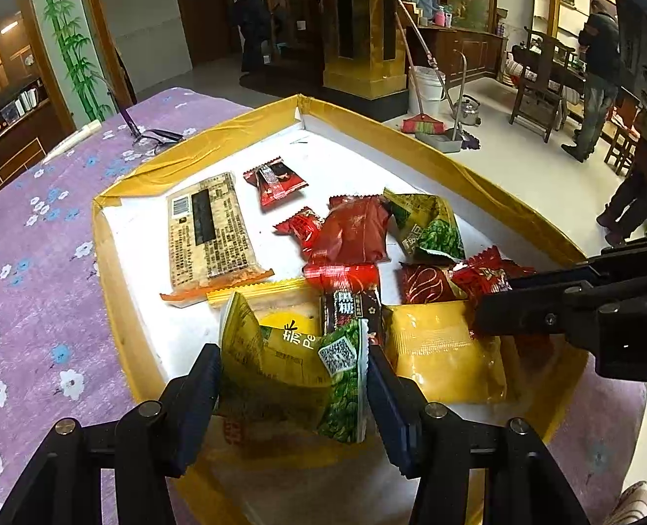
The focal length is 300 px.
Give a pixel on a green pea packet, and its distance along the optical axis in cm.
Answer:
(429, 227), 16.3 cm

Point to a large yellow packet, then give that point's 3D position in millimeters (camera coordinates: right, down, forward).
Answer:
(444, 350), at (55, 39, 124)

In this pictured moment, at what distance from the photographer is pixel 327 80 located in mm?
1933

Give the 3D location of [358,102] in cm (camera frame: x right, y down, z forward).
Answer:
(26.9, -111.1, 189.1)

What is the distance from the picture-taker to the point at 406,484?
11.0 centimetres

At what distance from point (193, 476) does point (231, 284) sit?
0.11m

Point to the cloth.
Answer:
(25, 277)

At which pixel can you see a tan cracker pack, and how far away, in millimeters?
(210, 230), 191 millimeters

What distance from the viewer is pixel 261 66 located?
8.667 ft

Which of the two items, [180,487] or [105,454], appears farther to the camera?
[180,487]

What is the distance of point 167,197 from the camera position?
0.22m

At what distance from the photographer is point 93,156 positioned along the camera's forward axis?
0.34 meters

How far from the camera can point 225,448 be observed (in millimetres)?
113

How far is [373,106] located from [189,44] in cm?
345.9

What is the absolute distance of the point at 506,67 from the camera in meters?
2.03

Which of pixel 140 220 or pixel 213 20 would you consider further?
pixel 213 20

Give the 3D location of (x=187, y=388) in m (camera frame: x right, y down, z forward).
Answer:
(-0.041, 0.039, 0.080)

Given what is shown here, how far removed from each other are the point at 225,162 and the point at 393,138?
0.16m

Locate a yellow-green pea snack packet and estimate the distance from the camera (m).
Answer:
[296, 375], 0.098 m

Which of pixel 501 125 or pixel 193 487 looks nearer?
pixel 193 487

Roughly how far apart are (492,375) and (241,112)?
1.398 feet

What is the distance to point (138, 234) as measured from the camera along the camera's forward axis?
22.2cm

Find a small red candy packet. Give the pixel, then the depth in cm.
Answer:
(485, 274), 12.8 cm
